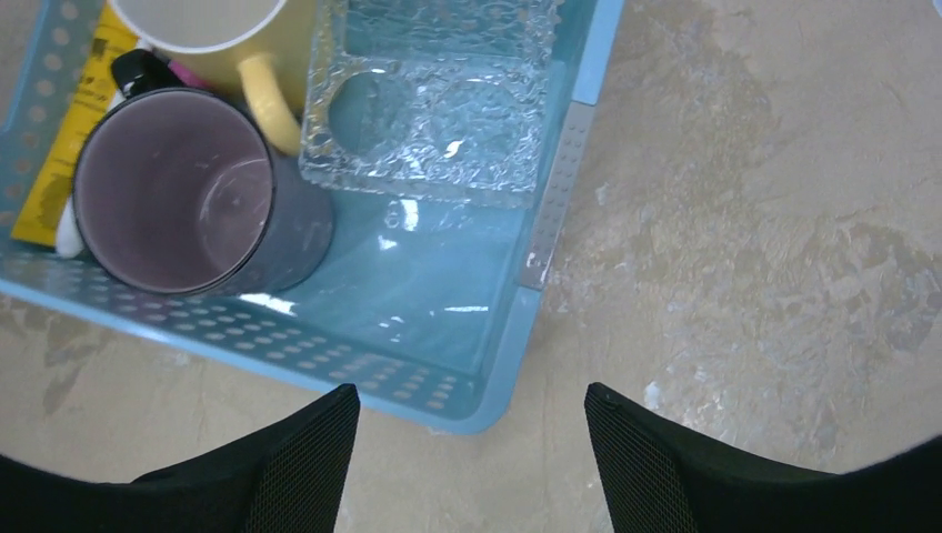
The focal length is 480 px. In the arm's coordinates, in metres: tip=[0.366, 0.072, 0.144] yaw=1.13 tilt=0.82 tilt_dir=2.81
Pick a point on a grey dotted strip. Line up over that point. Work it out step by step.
Grey dotted strip: at (554, 204)
Going straight down, the gripper lands at: (485, 371)
Error right in the image ~ 0.029 m
Error up in the image ~ 0.068 m
Image right, in the arm's axes = (cos(yaw), sin(yaw)) = (cos(1.13), sin(1.13)) = (0.427, 0.904)
Image up, in the arm's axes = (-sin(yaw), cos(yaw)) = (-0.904, 0.427)
Move = error right * image right + error up * image up = 0.029 * (0.427, 0.904) + 0.068 * (-0.904, 0.427) = (-0.049, 0.055) m
Target = tip + move = (0.366, 0.072) + (-0.049, 0.055) = (0.317, 0.127) m
Distance to move = sqrt((-0.049)**2 + 0.055**2) = 0.074 m
Lined up already (within 0.02 m)? 0.074 >= 0.02, so no
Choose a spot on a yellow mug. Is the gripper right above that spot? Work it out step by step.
Yellow mug: at (237, 39)
Going straight down, the gripper lands at: (485, 371)
Error right in the image ~ -0.093 m
Error up in the image ~ 0.129 m
Image right, in the arm's axes = (cos(yaw), sin(yaw)) = (cos(1.13), sin(1.13)) = (0.427, 0.904)
Image up, in the arm's axes = (-sin(yaw), cos(yaw)) = (-0.904, 0.427)
Move = error right * image right + error up * image up = -0.093 * (0.427, 0.904) + 0.129 * (-0.904, 0.427) = (-0.156, -0.029) m
Target = tip + move = (0.366, 0.072) + (-0.156, -0.029) = (0.210, 0.043) m
Distance to move = sqrt((-0.156)**2 + (-0.029)**2) = 0.159 m
Lined up (within 0.02 m)? 0.159 >= 0.02, so no
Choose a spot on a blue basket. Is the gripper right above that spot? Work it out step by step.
Blue basket: at (348, 330)
Going straight down, the gripper lands at: (485, 371)
Error right in the image ~ -0.087 m
Error up in the image ~ 0.014 m
Image right, in the arm's axes = (cos(yaw), sin(yaw)) = (cos(1.13), sin(1.13)) = (0.427, 0.904)
Image up, in the arm's axes = (-sin(yaw), cos(yaw)) = (-0.904, 0.427)
Move = error right * image right + error up * image up = -0.087 * (0.427, 0.904) + 0.014 * (-0.904, 0.427) = (-0.050, -0.073) m
Target = tip + move = (0.366, 0.072) + (-0.050, -0.073) = (0.316, -0.001) m
Distance to move = sqrt((-0.050)**2 + (-0.073)**2) = 0.088 m
Lined up (within 0.02 m)? 0.088 >= 0.02, so no
